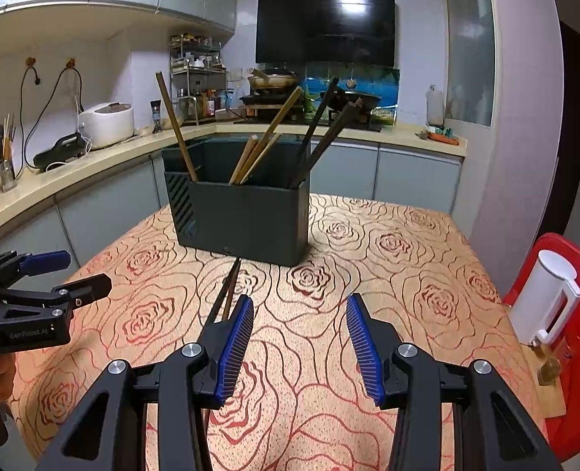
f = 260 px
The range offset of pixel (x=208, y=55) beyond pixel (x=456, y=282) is 1.0 m.
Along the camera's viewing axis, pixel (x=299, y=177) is 0.3 m out.
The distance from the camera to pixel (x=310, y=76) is 1.4 m.
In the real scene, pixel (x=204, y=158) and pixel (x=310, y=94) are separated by 1.4 m, point to point.
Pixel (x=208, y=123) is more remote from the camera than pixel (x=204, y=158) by 1.0 m.
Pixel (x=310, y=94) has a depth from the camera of 1.5 m.
